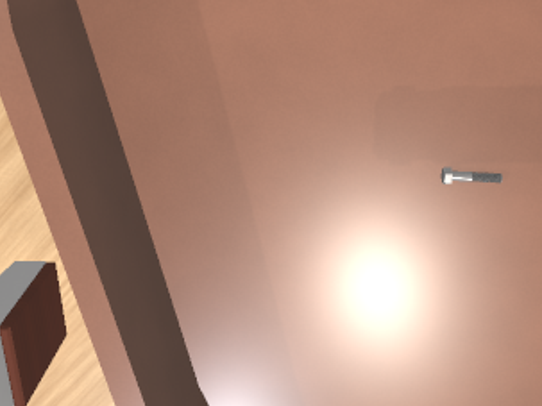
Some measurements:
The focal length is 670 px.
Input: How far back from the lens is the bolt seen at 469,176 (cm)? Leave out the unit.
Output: 19.6
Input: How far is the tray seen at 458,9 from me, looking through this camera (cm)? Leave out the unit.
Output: 17.8
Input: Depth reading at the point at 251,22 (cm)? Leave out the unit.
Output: 18.3
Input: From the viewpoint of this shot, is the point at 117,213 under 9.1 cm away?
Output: no
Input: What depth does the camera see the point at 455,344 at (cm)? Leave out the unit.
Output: 22.6
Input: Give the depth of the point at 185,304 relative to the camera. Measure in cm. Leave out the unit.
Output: 22.6
